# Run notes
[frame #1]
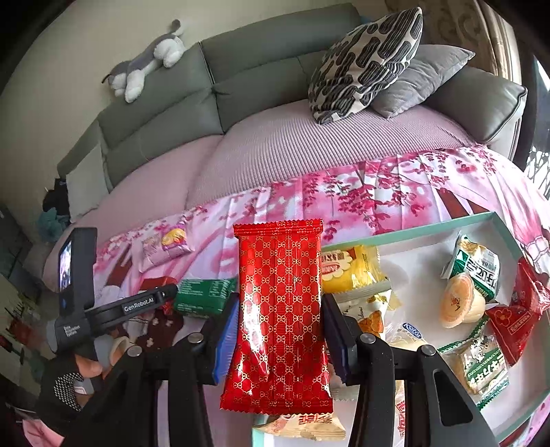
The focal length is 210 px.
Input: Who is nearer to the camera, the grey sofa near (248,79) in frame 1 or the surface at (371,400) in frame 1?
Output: The surface at (371,400) in frame 1.
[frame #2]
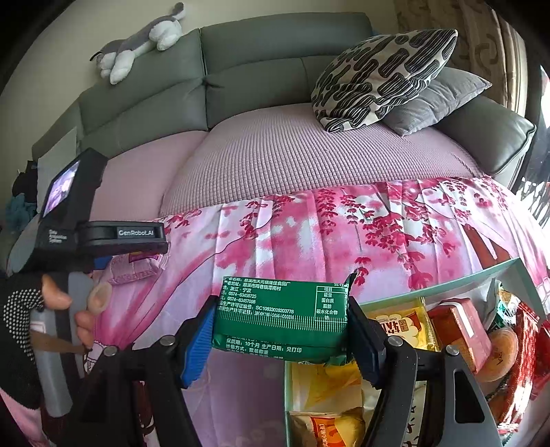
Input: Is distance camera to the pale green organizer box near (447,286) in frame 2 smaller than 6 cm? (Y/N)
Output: N.
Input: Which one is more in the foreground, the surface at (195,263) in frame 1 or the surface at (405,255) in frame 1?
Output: The surface at (405,255) in frame 1.
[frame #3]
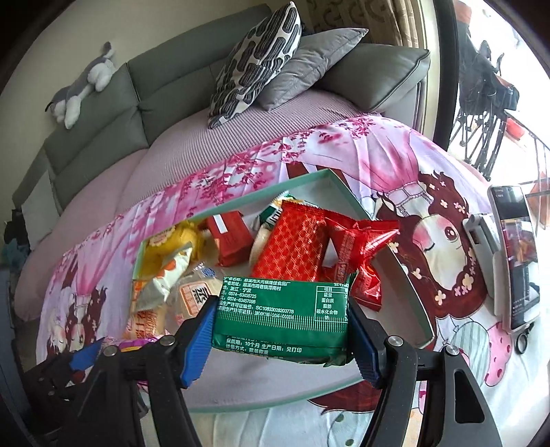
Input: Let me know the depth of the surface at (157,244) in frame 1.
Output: 29.3 cm.
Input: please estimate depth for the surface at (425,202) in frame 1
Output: 22.7 cm.
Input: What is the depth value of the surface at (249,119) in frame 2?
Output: 56.7 cm.
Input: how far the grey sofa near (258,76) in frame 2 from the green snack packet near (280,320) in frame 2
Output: 84.0 cm.
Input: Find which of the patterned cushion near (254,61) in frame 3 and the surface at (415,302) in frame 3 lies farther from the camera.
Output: The patterned cushion near (254,61) in frame 3.
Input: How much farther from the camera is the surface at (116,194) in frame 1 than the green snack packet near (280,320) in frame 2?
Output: 64.6 cm.
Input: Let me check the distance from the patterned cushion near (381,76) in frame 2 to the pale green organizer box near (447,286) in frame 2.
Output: 40.6 cm.
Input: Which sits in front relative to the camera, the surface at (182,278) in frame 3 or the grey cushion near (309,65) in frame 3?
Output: The surface at (182,278) in frame 3.
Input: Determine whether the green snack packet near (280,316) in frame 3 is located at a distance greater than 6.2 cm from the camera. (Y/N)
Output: Y.
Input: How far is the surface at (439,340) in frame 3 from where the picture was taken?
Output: 13.4 cm.
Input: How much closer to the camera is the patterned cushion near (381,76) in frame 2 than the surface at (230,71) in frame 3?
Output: 12.2 cm.
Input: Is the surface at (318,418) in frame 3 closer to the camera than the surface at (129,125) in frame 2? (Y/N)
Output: Y.
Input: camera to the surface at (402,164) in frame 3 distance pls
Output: 27.1 cm.
